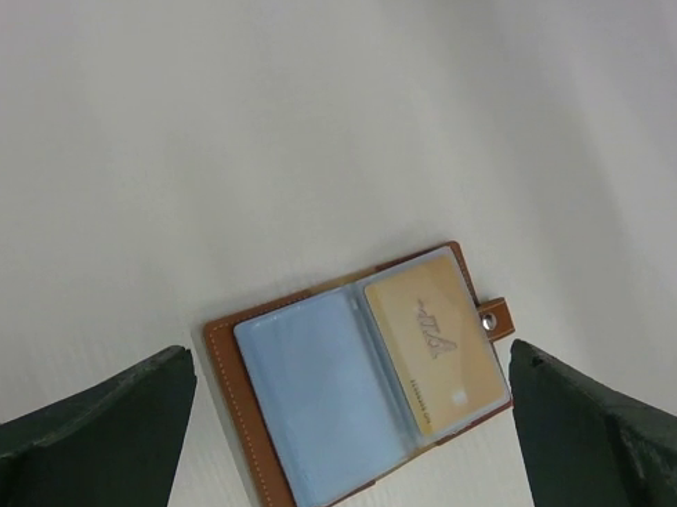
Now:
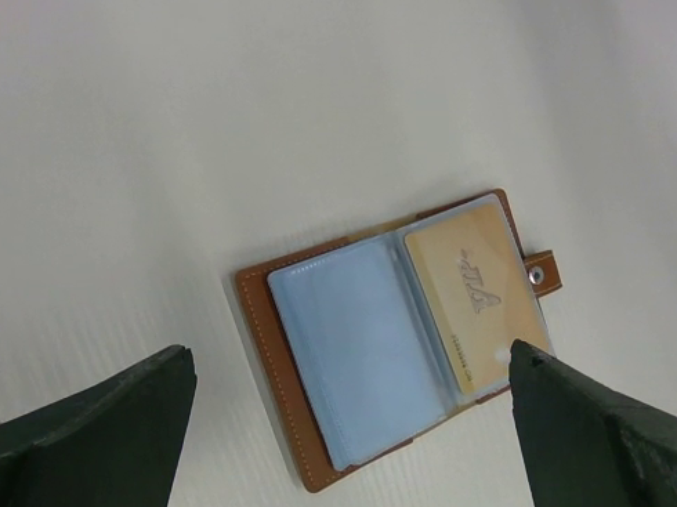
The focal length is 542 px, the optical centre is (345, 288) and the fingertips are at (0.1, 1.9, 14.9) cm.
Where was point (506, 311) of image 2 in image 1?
[462, 356]
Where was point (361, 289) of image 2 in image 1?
[323, 338]
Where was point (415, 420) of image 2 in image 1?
[377, 463]
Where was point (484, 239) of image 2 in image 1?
[439, 289]
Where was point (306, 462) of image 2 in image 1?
[271, 506]
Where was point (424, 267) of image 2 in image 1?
[383, 316]
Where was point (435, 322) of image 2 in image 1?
[394, 368]
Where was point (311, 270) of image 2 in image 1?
[275, 321]
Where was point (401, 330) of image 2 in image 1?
[362, 377]
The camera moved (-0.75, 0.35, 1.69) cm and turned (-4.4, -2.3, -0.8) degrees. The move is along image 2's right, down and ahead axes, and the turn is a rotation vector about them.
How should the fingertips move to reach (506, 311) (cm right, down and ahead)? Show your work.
Same point in image 1: (462, 356)
Lens distortion: small
With the camera's turn undone = (462, 356) rotated by (4.4, 2.3, 0.8) degrees = (483, 316)
Parallax in x = 483 - 506 = -23 px
Pixels from centre = 483 - 345 = 138 px
Depth = (focal length * move right - pixels from centre * move ahead) / parallax = (542 * (-0.75) - 138 * 1.69) / (-23) = (-406.5 - 233.22) / (-23) = -639.72 / (-23) = 27.8 cm
Right of the camera = (x - centre x) * depth / focal length = (506 - 345) * 27.8 / 542 = 8.3 cm
Down from the camera = (y - centre y) * depth / focal length = (311 - 288) * 27.8 / 542 = 1.2 cm
From the fingertips = (right, down, depth) - fingertips = (8.3, 1.2, 27.8) - (0.1, 1.9, 14.9) = (8.2, -0.7, 12.9) cm
If I closed now, would that point be between the fingertips? no
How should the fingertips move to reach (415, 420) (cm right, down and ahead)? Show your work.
Same point in image 1: (377, 463)
Lens distortion: small
With the camera's turn undone = (377, 463) rotated by (4.4, 2.3, 0.8) degrees = (396, 419)
Parallax in x = 396 - 415 = -19 px
Pixels from centre = 396 - 345 = 51 px
Depth = (focal length * move right - pixels from centre * move ahead) / parallax = (542 * (-0.75) - 51 * 1.69) / (-19) = (-406.5 - 86.19) / (-19) = -492.69 / (-19) = 25.9 cm
Right of the camera = (x - centre x) * depth / focal length = (415 - 345) * 25.9 / 542 = 3.3 cm
Down from the camera = (y - centre y) * depth / focal length = (420 - 288) * 25.9 / 542 = 6.3 cm
From the fingertips = (right, down, depth) - fingertips = (3.3, 6.3, 25.9) - (0.1, 1.9, 14.9) = (3.2, 4.4, 11.0) cm
If I closed now, would that point be between the fingertips? no
